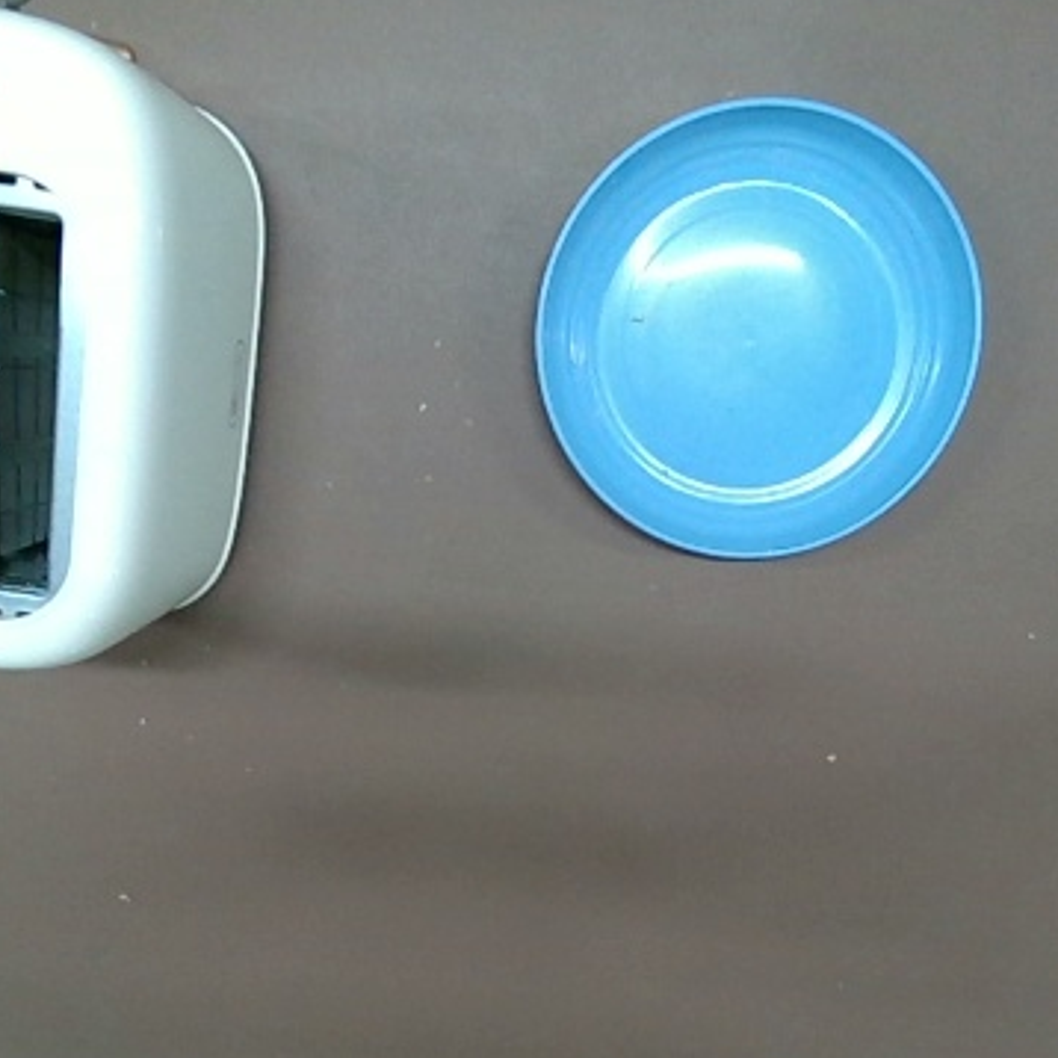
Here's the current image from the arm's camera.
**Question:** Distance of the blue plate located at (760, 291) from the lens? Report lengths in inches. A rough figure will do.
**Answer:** Roughly 21 in.

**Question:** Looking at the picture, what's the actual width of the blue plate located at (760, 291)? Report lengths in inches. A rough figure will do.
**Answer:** Roughly 8 in.

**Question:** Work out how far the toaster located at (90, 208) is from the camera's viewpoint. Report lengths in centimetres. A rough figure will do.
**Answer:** Roughly 37 cm.

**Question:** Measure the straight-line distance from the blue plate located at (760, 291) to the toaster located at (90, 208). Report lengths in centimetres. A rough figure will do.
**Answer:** Roughly 29 cm.

